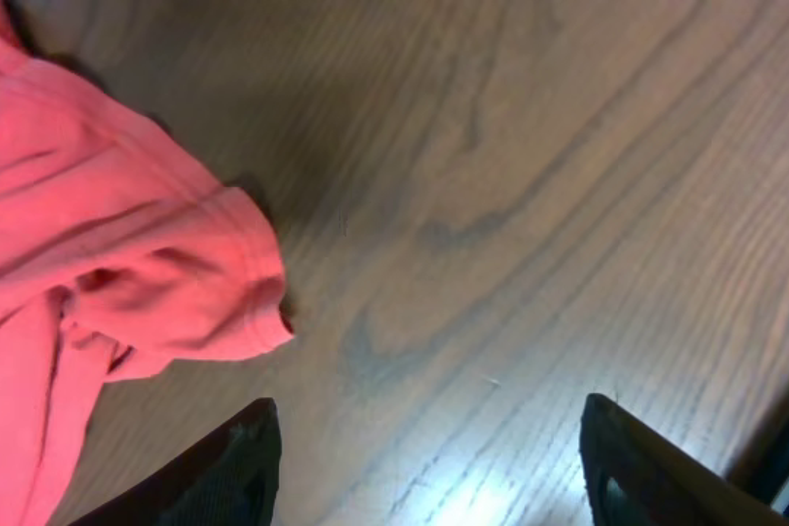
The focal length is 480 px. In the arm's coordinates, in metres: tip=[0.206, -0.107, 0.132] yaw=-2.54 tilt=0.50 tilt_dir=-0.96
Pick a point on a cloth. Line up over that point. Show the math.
Cloth: pixel (124, 272)
Spot straight below the gripper: (428, 352)
Offset right in the image ≈ -0.145 m
Offset up in the image ≈ 0.039 m
Image right, in the arm's axes = (cos(yaw), sin(yaw)) = (cos(-2.54), sin(-2.54)) = (-0.824, -0.566)
Image up, in the arm's axes = (-sin(yaw), cos(yaw)) = (0.566, -0.824)
Move = offset right × image right + offset up × image up = -0.145 × (-0.824, -0.566) + 0.039 × (0.566, -0.824) = (0.142, 0.050) m
Target = tip + move = (0.206, -0.107) + (0.142, 0.050) = (0.348, -0.057) m
Distance to move = √(0.142² + 0.050²) = 0.151 m
Lined up before the move (within 0.02 m)? 0.151 ≥ 0.02, so no
